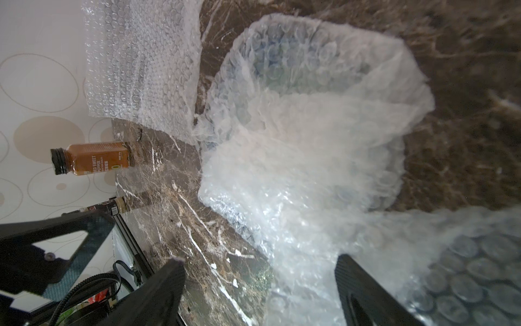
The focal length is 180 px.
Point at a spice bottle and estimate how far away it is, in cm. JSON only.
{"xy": [90, 157], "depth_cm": 32.9}
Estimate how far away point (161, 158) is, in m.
0.286
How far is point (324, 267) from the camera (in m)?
0.108
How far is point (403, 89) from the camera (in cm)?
7.0
